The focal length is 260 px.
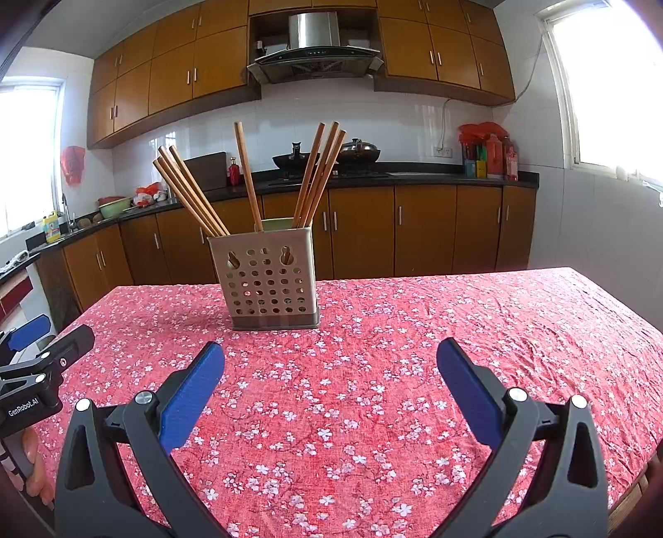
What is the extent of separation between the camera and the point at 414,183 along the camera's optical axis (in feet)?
4.527

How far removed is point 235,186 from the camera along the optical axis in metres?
1.678

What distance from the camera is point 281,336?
33.8 centimetres

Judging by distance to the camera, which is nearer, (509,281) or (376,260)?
(509,281)

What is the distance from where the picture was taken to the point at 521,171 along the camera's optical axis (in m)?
1.484

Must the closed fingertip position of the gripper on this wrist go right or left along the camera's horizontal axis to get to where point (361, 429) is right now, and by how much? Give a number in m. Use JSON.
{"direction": "right", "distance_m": 0.027}

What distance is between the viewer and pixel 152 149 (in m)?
1.704

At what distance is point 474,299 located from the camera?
0.392 meters

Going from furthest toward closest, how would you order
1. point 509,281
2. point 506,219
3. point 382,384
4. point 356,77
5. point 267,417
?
1. point 356,77
2. point 506,219
3. point 509,281
4. point 382,384
5. point 267,417

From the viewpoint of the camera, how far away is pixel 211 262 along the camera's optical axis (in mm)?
1514

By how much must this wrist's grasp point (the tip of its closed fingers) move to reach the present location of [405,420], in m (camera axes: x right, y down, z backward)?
(0.067, 0.104, -0.071)

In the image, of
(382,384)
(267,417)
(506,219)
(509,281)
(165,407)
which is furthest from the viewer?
(506,219)

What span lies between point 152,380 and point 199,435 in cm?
11.5

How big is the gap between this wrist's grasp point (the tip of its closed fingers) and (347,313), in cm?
25.8

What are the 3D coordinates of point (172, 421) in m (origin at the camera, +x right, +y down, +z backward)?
(-0.053, 0.051, -0.062)

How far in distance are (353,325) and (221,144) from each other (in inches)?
78.25

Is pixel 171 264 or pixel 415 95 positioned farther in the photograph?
pixel 415 95

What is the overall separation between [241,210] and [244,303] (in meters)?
1.203

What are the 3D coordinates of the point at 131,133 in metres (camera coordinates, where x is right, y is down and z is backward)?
(-1.726, -1.175, -1.468)

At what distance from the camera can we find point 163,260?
1.491 m

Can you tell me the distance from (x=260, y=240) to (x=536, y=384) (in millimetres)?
372

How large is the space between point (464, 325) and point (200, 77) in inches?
78.29

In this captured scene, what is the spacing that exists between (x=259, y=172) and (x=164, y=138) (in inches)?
39.44

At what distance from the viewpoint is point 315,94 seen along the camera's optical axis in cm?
164.2

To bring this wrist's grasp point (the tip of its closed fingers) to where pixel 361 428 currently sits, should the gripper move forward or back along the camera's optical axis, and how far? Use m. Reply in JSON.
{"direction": "forward", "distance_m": 0.068}

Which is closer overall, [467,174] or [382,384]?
[382,384]

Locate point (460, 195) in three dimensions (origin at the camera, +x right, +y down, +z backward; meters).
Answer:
(0.803, -0.461, -1.404)
